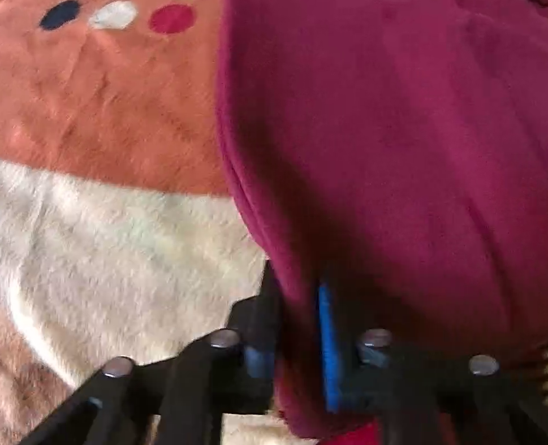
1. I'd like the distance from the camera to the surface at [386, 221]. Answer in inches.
about 5.3 in
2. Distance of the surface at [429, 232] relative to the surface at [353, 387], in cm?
about 8.4 cm
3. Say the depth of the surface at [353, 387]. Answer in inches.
about 2.8 in
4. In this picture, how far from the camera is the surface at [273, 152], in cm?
about 14.3 cm
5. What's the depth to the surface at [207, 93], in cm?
about 16.0 cm
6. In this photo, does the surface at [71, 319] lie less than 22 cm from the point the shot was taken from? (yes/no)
yes
